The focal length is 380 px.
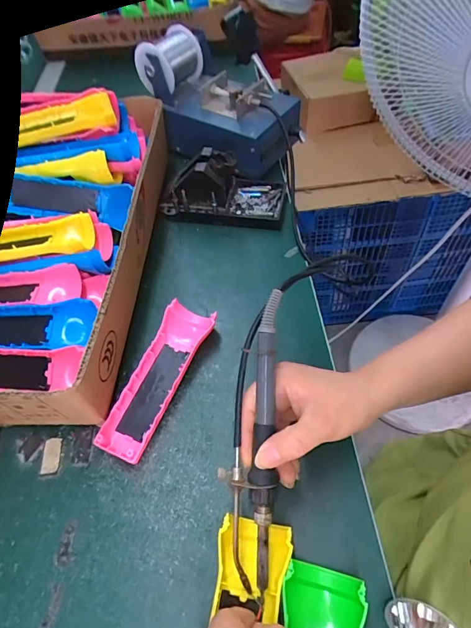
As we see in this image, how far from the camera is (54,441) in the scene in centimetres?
33.6

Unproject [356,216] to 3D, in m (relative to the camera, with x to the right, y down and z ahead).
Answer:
(0.286, -0.230, 0.889)

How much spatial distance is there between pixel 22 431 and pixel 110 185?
0.266 meters

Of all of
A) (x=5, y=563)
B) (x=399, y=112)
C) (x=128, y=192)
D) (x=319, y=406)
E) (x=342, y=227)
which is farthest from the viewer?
(x=342, y=227)

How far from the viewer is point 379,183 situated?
2.518 feet

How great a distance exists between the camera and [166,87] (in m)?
0.511

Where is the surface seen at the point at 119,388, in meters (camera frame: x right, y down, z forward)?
(-0.112, 0.072, 0.364)

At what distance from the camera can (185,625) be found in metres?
0.258

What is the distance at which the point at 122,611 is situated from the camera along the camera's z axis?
0.265 metres

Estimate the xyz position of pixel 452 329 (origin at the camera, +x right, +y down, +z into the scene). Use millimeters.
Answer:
(173, 13, 301)

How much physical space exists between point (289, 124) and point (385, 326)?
885 millimetres

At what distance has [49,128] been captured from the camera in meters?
0.428

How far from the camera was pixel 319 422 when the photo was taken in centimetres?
25.2

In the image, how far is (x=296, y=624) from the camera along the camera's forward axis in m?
0.256

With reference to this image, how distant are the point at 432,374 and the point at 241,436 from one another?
0.154 meters

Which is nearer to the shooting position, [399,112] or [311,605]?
[311,605]

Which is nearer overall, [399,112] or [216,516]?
[216,516]

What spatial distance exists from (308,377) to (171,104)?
0.448 metres

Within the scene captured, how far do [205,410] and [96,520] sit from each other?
122 millimetres

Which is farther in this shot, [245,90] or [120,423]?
[245,90]

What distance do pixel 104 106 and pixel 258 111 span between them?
0.637ft

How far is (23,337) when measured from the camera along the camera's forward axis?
0.365 meters

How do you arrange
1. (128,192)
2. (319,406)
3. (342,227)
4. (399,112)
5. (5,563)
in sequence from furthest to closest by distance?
1. (342,227)
2. (399,112)
3. (128,192)
4. (5,563)
5. (319,406)
